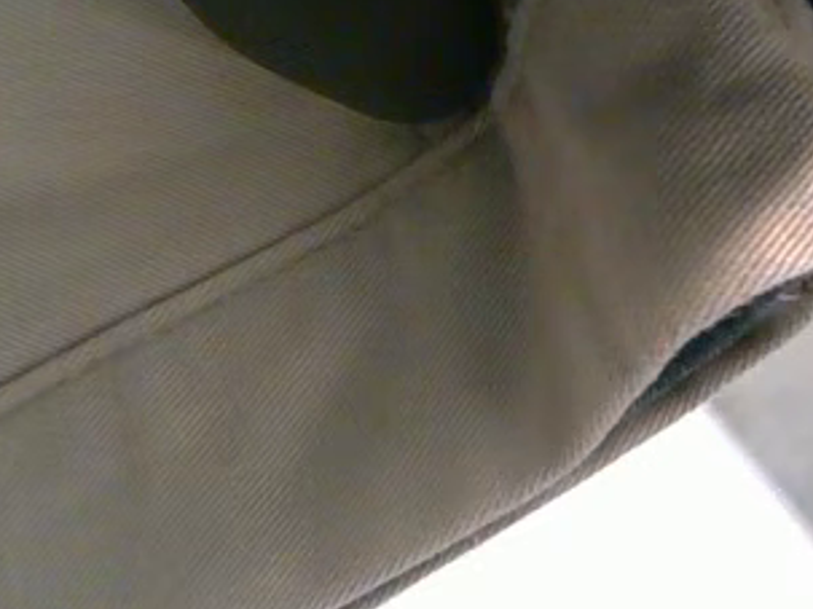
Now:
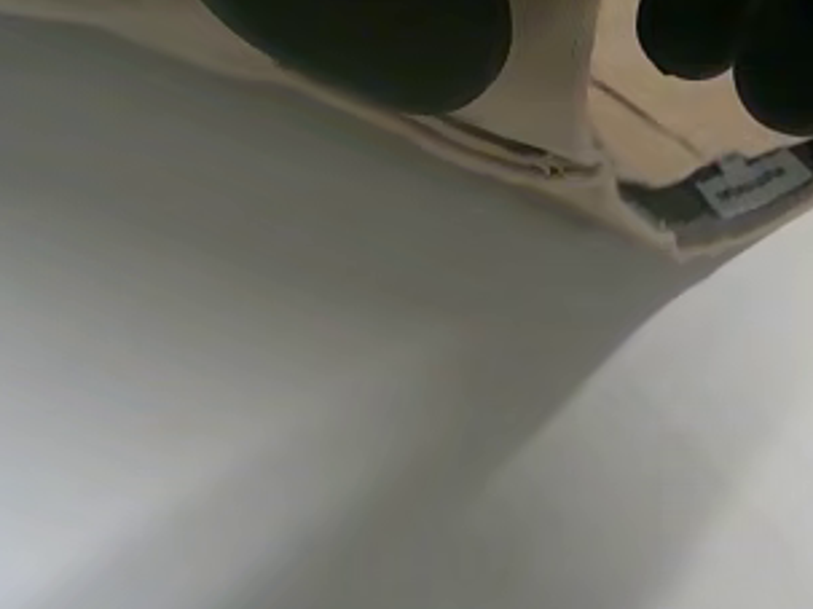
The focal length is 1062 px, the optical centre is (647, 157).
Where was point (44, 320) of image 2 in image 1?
out of view
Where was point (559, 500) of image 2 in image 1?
out of view
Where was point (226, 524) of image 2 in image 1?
out of view
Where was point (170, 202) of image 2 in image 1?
out of view
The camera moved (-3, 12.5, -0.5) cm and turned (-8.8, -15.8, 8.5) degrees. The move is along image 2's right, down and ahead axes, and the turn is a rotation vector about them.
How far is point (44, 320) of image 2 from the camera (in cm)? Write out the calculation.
In image 1: out of view, so can't triangulate
Estimated depth ≈ 24.0 cm
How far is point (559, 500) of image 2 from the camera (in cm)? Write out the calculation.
In image 1: out of view, so can't triangulate
Estimated depth ≈ 27.7 cm
